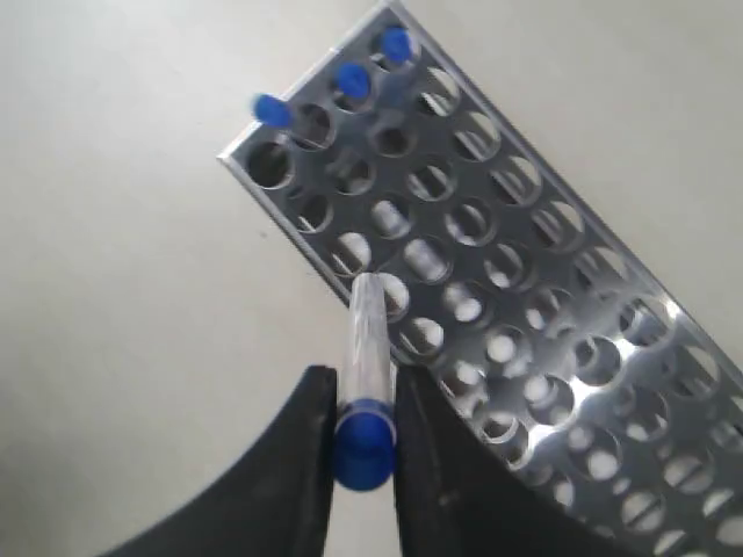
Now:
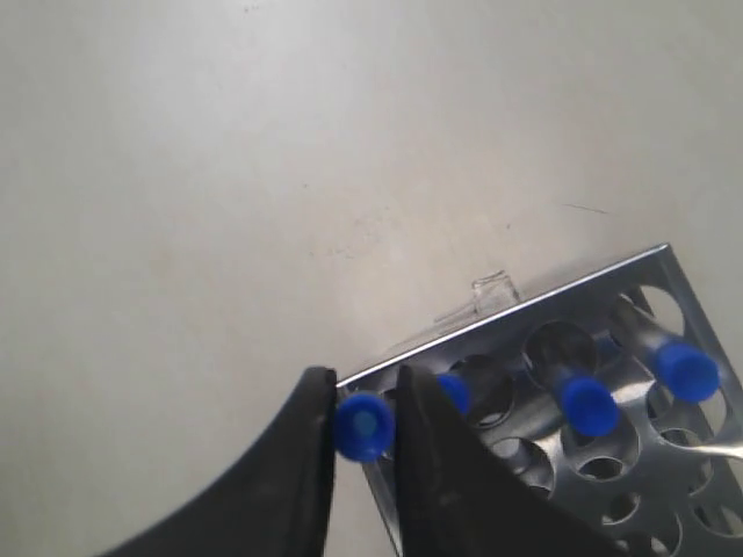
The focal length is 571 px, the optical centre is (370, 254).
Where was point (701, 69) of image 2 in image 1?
out of view
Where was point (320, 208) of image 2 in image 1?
[201, 94]
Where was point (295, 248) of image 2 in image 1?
[192, 129]
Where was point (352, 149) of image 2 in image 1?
[210, 43]
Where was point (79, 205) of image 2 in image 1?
[21, 152]
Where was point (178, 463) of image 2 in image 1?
[159, 307]
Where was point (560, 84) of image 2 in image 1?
out of view
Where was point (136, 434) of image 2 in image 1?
[121, 298]
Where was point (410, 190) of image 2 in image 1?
[262, 60]
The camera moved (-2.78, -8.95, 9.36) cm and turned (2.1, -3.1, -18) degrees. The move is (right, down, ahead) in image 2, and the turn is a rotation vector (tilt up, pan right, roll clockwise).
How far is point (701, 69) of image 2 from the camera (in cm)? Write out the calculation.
Match in image 1: out of view, so can't triangulate
Estimated depth ≈ 26.2 cm
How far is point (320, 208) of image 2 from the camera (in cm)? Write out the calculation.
Match in image 1: (201, 94)
Lens distortion: small
Corrected for the turn = (201, 94) rotated by (-2.1, 3.1, 18) degrees = (288, 79)
Parallax in y = 79 - 208 = -129 px
Pixels from centre = 79 - 254 = -175 px
Depth = (focal length · move down - pixels from centre · move ahead) / parallax = (571 · (-8.95) - (-175) · 9.36) / (-129) = (-5110.45 - (-1638)) / (-129) = -3472.45 / (-129) = 26.9 cm
